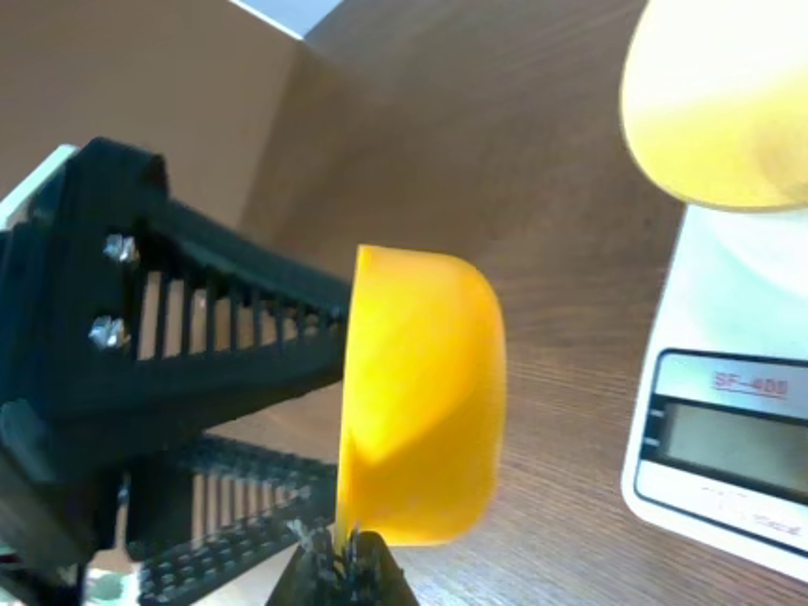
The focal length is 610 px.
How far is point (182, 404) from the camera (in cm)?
10.7
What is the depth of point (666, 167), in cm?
17.3
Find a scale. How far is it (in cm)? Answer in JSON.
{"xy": [792, 466], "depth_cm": 17.8}
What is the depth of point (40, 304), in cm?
10.5
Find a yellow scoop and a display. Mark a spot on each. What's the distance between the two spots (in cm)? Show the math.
Yellow scoop: pixel (424, 363), depth ~ 10.9 cm
Display: pixel (758, 449), depth ~ 18.7 cm
Difference across the image ~ 11.7 cm
Depth difference = 18.7 - 10.9 = 7.8 cm
Straight-line distance = sqrt(difference across the image**2 + depth difference**2) = sqrt(11.7**2 + 7.8**2) = 14.1 cm
